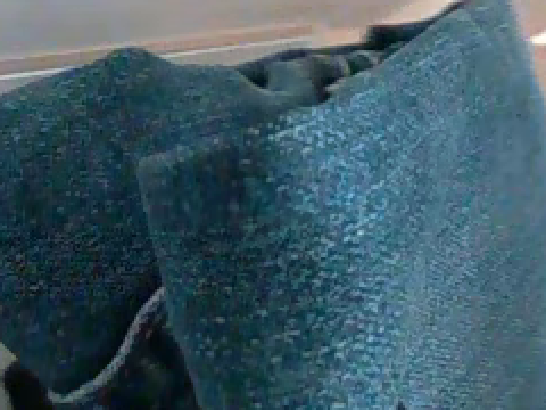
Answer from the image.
### What's the z-distance of the spot at (x=237, y=233) from the camera (centimeters)?
7.3

### distance camera the spot at (x=249, y=383)
Answer in centimeters.
7.3

### Give me the depth of the spot at (x=274, y=367). Answer in centimeters.
7.3

### Is the separation between the spot at (x=369, y=390) and the camera under 13 cm?
yes

